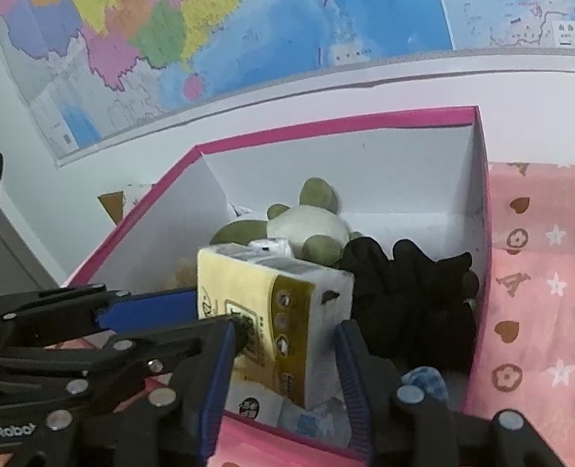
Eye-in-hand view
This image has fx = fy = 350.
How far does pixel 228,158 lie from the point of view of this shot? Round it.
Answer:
0.37 m
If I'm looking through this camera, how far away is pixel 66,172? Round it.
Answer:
0.66 m
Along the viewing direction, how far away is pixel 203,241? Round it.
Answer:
0.39 m
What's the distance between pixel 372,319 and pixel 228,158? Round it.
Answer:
0.24 m
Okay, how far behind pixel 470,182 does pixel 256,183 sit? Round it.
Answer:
0.11 m
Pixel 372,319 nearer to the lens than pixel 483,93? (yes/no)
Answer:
yes
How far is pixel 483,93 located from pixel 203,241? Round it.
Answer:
0.32 m
